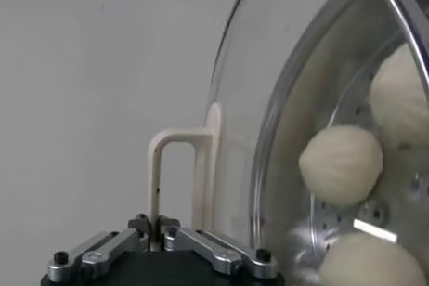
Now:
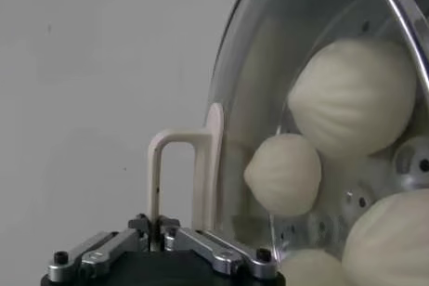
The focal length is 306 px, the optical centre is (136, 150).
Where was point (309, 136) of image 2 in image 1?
[386, 122]
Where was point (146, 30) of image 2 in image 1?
[199, 20]
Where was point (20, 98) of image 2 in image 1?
[66, 72]
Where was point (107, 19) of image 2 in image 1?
[163, 4]
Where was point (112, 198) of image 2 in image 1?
[143, 180]
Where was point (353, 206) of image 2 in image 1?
[419, 194]
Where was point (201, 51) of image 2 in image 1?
[250, 47]
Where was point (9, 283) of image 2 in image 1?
[30, 253]
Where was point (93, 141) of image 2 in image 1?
[132, 122]
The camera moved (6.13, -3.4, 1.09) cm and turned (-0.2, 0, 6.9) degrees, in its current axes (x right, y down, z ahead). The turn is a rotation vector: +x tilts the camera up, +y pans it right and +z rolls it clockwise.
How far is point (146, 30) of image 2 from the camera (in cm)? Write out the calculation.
Same point in image 1: (199, 20)
Lens distortion: small
Corrected for the turn = (199, 20) rotated by (0.2, 0, -6.9) degrees = (183, 12)
Parallax in x = 183 - 146 = 37 px
Pixels from centre = 183 - 136 = 47 px
Depth = (focal length * move right - pixels from centre * move ahead) / parallax = (306 * 6.13 - 47 * 1.09) / 37 = (1875.78 - 51.23) / 37 = 1824.55 / 37 = 49.3 cm
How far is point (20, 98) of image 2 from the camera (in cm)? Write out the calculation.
Same point in image 1: (66, 72)
Lens distortion: small
Corrected for the turn = (66, 72) rotated by (0.2, 0, -6.9) degrees = (57, 80)
Parallax in x = 57 - 20 = 37 px
Pixels from centre = 57 - 136 = -79 px
Depth = (focal length * move right - pixels from centre * move ahead) / parallax = (306 * 6.13 - (-79) * 1.09) / 37 = (1875.78 - (-86.11)) / 37 = 1961.89 / 37 = 53.0 cm
